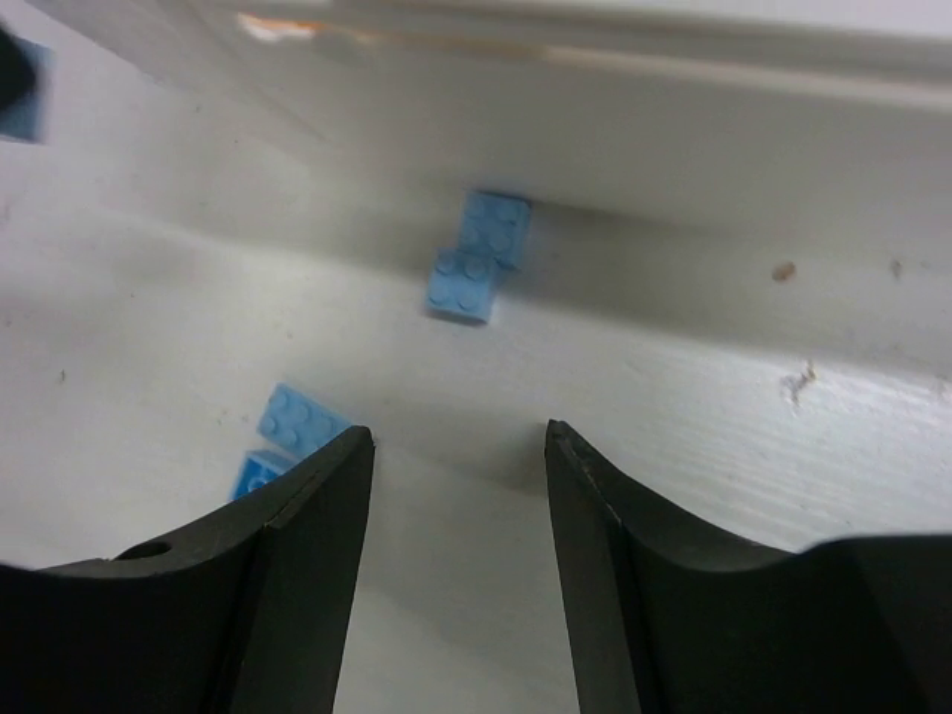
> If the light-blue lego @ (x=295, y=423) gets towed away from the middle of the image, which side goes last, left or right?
Right.
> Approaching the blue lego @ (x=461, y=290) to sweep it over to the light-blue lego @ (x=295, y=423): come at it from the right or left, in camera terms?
Right.
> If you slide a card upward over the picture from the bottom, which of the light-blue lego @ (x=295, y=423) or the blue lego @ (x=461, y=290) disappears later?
The blue lego.
